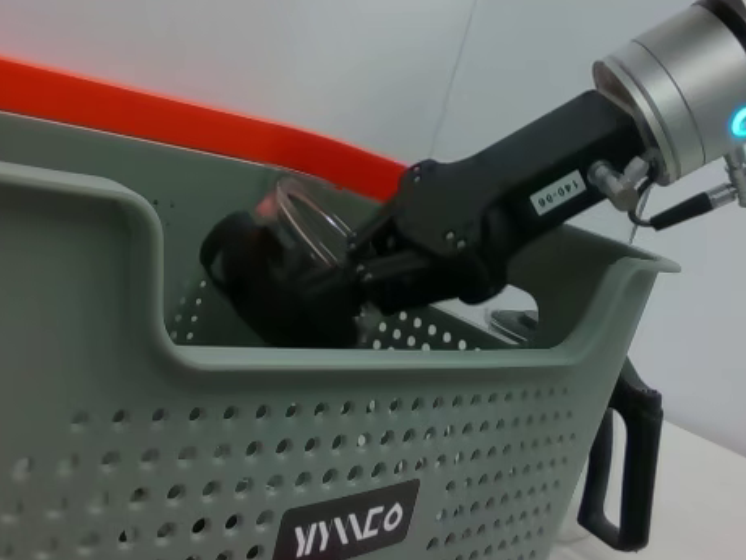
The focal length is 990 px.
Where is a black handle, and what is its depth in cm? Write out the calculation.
Position in the image: (636, 401)
Opposite edges: (611, 546), (632, 364)
Apparent size = √((632 − 611)² + (546 − 364)²) = 183 px
Real size ≈ 10.3 cm
Distance = focal length × real size / apparent size = 990 × 10.3 / 183 = 55.7 cm
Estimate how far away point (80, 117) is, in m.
0.463
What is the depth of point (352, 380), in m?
0.266
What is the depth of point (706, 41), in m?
0.364
